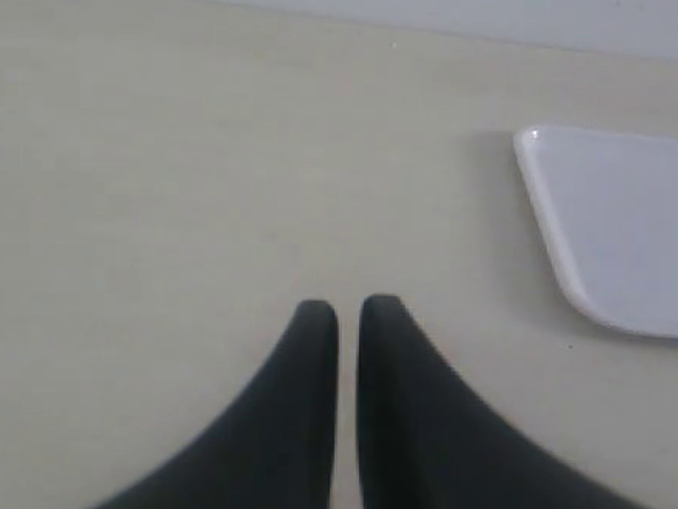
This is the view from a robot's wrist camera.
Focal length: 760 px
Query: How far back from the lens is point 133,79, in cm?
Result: The depth is 53.1 cm.
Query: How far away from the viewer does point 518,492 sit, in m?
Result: The depth is 0.066 m.
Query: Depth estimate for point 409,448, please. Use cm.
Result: Somewhere near 7.6 cm.
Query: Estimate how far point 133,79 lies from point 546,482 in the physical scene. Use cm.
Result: They're about 51.1 cm apart.
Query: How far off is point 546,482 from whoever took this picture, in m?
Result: 0.069 m or so.
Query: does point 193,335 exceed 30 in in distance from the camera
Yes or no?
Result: No.
